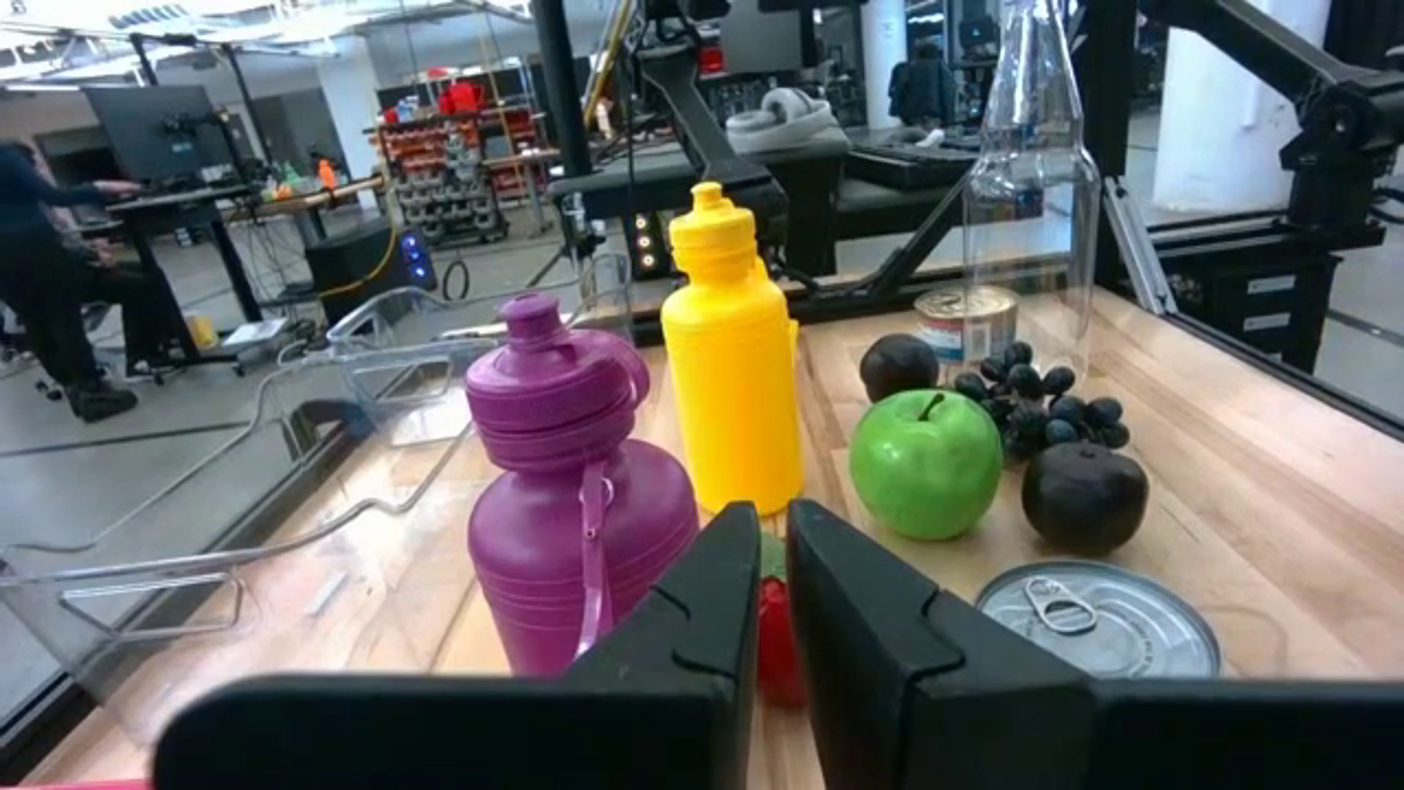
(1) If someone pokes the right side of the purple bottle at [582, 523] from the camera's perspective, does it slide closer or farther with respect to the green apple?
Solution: farther
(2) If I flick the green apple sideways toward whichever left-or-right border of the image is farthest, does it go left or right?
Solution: left
